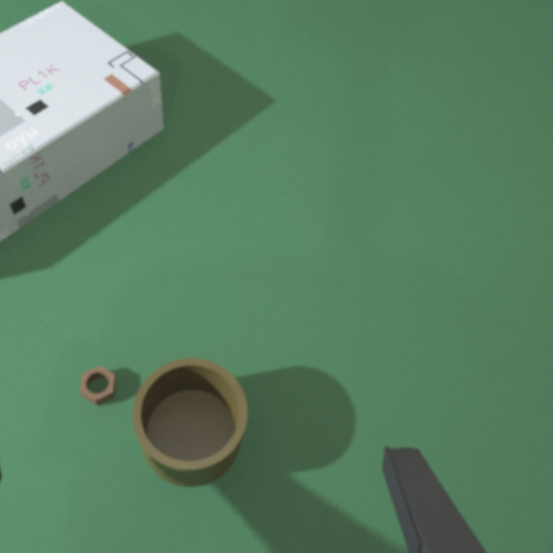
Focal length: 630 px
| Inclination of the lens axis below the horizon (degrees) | 59° |
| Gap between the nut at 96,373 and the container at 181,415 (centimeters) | 1 cm |
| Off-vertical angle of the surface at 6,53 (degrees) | 90° |
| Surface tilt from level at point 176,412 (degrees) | 0° |
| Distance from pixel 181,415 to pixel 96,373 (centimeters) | 3 cm |
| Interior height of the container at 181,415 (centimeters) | 2 cm |
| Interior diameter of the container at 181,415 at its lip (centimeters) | 3 cm |
